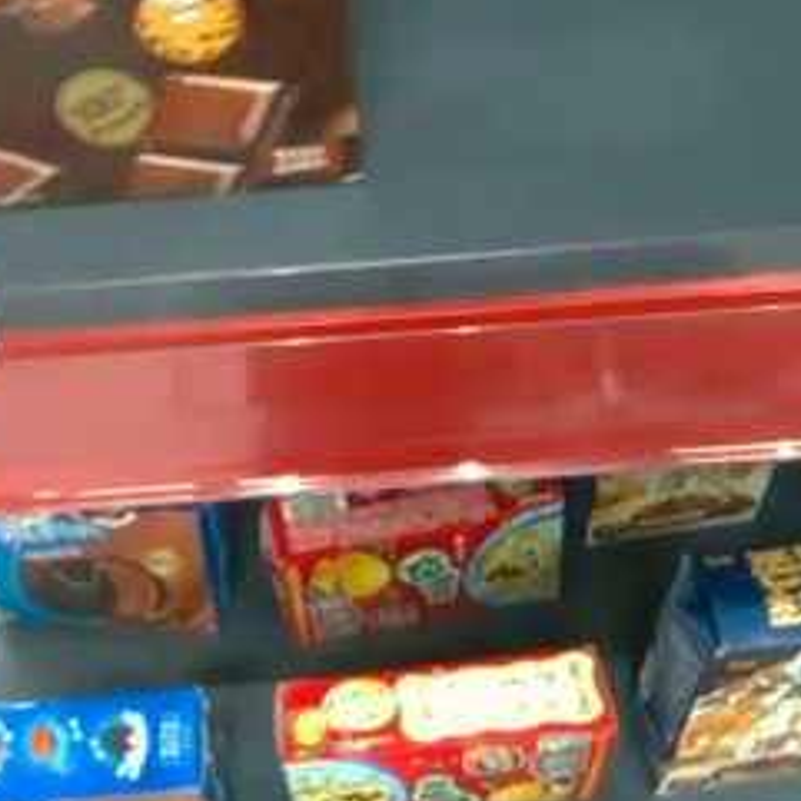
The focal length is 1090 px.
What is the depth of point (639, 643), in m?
0.54
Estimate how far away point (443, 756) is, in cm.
44.7
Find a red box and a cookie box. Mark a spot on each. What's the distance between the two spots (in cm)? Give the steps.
Red box: at (447, 739), depth ≈ 44.3 cm
Cookie box: at (48, 786), depth ≈ 43.6 cm
Offset across the image ≈ 16.2 cm
Depth offset = 44.3 - 43.6 = 0.7 cm
Straight-line distance = √(offset across the image² + depth offset²) = √(16.2² + 0.7²) = 16.2 cm
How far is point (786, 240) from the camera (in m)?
0.21
